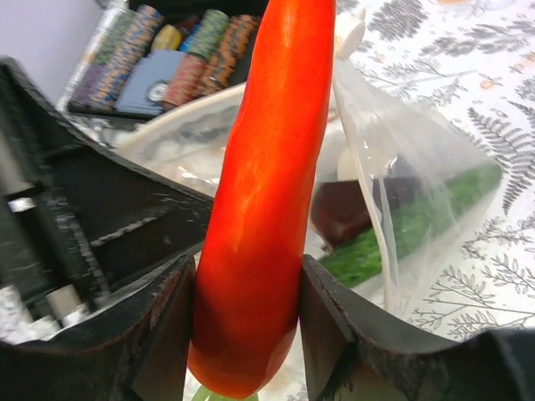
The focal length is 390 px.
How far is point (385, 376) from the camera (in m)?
0.05
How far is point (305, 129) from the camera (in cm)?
10.8
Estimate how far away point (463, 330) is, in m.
0.27
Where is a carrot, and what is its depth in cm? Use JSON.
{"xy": [267, 177], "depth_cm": 11.0}
